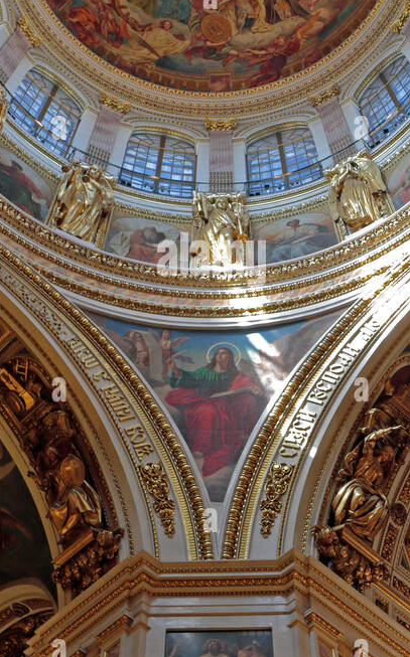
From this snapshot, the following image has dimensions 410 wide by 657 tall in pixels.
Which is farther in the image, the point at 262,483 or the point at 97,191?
the point at 97,191

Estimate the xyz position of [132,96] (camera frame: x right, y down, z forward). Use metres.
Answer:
(-1.45, -4.66, 23.41)

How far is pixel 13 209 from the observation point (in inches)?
733

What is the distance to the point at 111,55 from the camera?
77.5 ft

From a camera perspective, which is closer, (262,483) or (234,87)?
(262,483)

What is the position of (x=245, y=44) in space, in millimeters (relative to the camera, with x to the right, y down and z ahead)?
(836, -5892, 24234)

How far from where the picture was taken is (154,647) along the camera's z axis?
1371cm

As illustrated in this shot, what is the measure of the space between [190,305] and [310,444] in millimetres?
3611

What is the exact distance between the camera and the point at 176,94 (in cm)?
2370

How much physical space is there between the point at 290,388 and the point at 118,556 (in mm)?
3631

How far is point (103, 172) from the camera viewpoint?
21134mm

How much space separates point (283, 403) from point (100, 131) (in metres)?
7.98

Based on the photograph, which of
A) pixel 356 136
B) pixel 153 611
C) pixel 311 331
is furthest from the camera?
pixel 356 136

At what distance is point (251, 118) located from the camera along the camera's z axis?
76.9 feet

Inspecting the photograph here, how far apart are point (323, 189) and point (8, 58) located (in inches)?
250

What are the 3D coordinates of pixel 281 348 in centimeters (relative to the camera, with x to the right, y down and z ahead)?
(117, 31, 1792)

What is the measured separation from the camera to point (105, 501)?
626 inches

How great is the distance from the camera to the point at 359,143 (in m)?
21.4

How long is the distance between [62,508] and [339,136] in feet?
31.4

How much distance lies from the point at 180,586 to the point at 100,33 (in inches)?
515

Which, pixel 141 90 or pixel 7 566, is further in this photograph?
pixel 141 90

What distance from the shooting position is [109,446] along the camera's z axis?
16.2m

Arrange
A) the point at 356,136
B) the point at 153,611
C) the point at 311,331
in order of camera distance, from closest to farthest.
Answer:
the point at 153,611
the point at 311,331
the point at 356,136
